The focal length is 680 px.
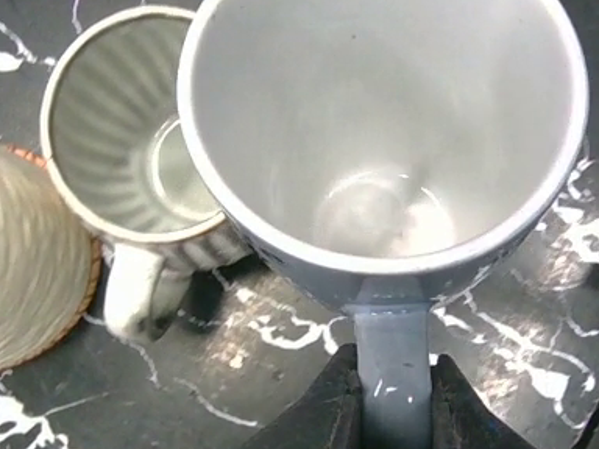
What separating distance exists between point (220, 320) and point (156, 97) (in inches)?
4.21

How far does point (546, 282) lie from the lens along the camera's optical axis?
320 mm

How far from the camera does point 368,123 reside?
0.161 meters

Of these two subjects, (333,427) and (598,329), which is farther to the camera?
(598,329)

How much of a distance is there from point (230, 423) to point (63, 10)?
21.8 cm

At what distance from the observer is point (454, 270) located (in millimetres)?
106

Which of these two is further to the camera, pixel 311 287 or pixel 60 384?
pixel 60 384

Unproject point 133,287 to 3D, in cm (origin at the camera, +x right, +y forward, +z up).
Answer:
(-6.0, 26.0, -2.4)

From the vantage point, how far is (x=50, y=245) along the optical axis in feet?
0.959

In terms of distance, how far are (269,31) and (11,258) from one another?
0.173 meters

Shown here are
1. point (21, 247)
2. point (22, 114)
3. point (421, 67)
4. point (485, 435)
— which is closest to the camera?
point (485, 435)

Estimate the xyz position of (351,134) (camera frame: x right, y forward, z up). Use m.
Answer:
(0.013, 0.163, 0.021)

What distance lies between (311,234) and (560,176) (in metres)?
0.071

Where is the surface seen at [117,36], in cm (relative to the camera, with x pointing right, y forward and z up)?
(-6.6, 27.2, 6.9)

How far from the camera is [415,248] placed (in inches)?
6.43

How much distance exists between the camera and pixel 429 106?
0.504 ft

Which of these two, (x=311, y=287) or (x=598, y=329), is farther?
(x=598, y=329)

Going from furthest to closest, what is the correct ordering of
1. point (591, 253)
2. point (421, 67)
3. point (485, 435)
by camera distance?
point (591, 253), point (421, 67), point (485, 435)

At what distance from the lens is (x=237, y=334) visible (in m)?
0.330

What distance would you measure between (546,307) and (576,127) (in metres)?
0.231

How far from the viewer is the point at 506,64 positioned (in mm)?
131

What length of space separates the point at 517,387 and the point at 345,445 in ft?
0.816

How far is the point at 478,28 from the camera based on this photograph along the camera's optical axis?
0.434ft
